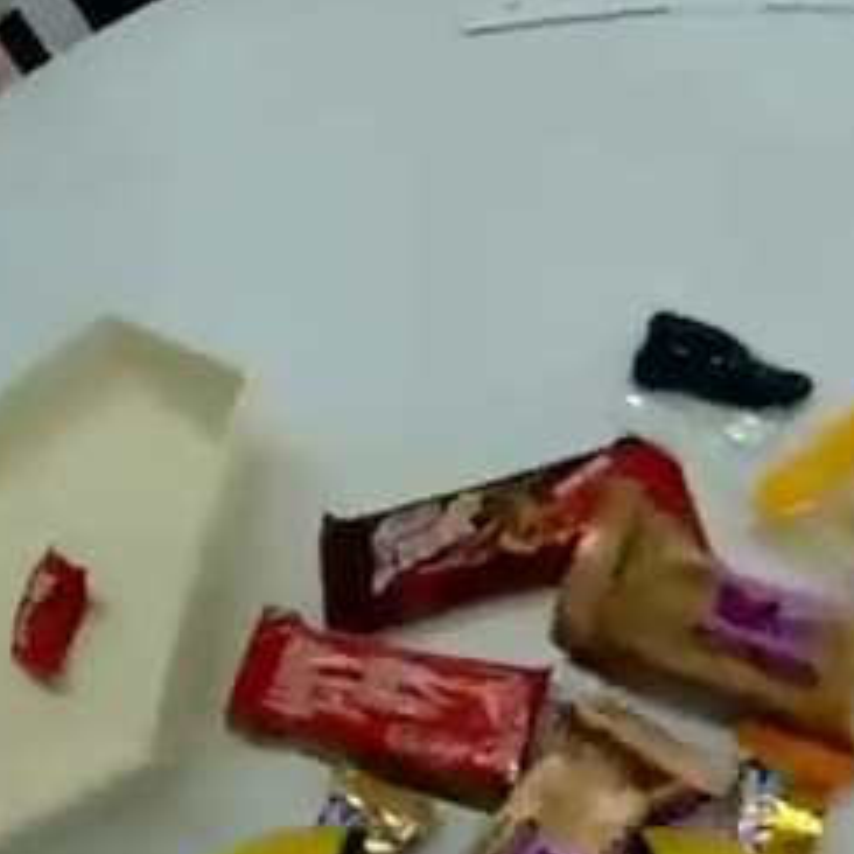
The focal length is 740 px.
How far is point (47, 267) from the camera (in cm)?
40.3
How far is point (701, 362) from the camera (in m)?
0.192
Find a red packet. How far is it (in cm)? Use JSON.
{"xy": [432, 719], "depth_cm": 15.9}
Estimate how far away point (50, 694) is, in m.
0.209
